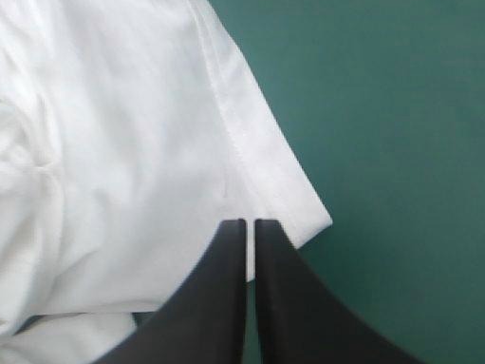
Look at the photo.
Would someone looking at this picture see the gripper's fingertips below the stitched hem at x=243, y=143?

Yes.

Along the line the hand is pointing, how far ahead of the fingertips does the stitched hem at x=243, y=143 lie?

Something like 9.2 cm.

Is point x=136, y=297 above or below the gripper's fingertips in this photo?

In the photo, point x=136, y=297 is below the gripper's fingertips.

